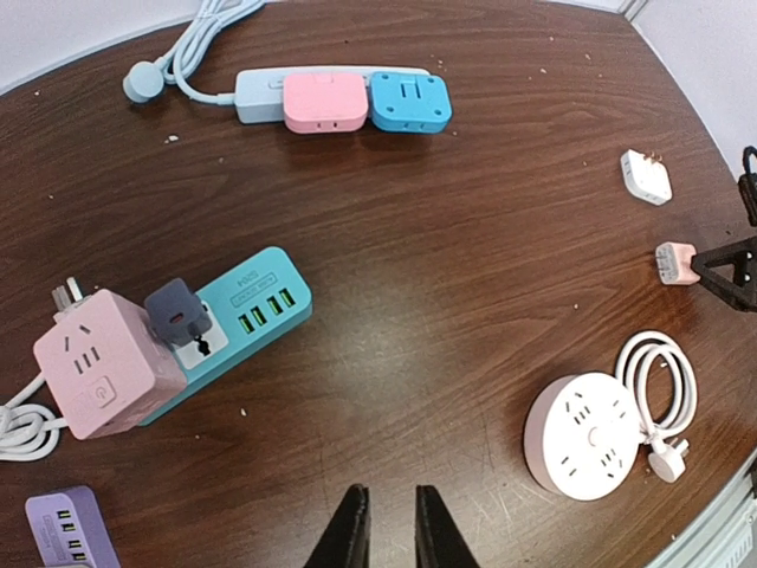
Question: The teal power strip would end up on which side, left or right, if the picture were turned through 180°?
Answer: right

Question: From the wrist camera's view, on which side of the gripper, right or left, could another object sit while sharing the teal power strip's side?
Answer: left

